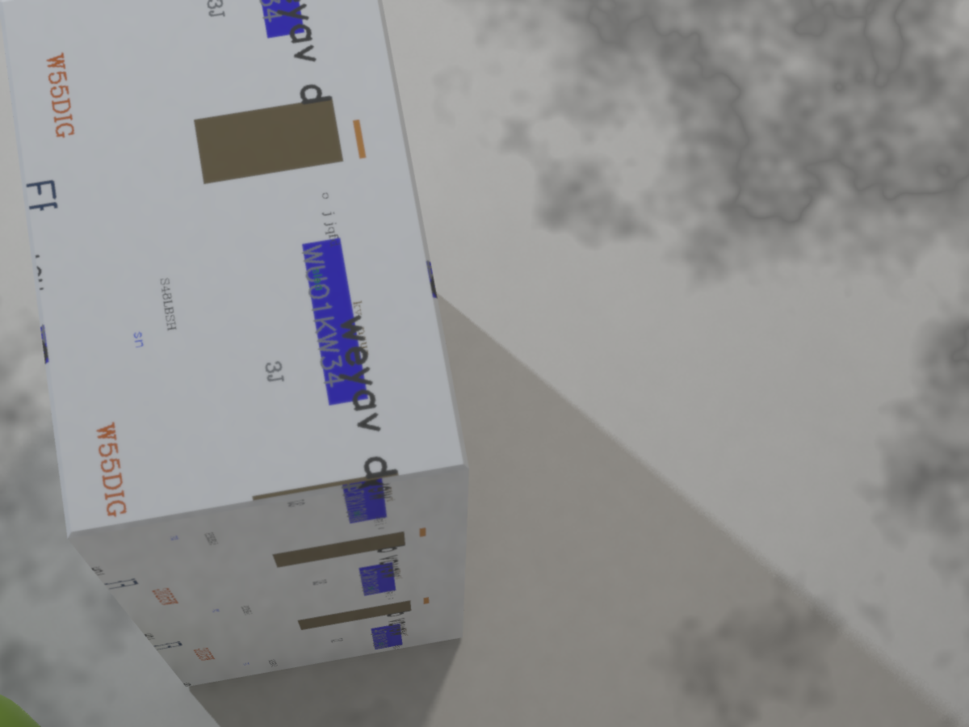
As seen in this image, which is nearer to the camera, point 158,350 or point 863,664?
point 158,350

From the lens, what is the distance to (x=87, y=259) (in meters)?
0.352

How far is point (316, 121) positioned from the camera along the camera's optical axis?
35.9 cm

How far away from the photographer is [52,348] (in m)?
0.347

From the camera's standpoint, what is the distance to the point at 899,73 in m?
0.540

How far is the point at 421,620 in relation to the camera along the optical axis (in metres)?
0.466

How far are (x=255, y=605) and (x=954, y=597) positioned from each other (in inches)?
6.95

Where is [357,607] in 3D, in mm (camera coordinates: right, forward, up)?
(-26, 437, -50)

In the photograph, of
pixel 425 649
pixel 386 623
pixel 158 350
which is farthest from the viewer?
pixel 425 649

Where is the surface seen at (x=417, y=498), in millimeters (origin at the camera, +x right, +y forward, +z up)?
(-11, 356, -22)

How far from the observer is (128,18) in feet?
1.196

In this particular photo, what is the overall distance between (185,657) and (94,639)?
48 millimetres

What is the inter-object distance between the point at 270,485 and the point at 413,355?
31 millimetres

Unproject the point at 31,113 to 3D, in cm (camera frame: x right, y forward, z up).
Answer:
(-7.6, 35.9, 4.2)

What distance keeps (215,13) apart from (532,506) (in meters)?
0.179

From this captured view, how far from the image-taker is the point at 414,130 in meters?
0.534

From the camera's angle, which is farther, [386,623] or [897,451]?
[897,451]

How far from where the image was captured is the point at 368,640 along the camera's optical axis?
1.568 ft

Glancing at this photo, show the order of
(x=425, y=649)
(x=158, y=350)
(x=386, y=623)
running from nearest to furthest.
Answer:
(x=158, y=350) → (x=386, y=623) → (x=425, y=649)

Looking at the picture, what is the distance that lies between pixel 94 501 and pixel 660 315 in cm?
21.2

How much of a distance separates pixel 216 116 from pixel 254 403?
0.166ft

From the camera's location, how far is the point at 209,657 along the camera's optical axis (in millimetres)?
462
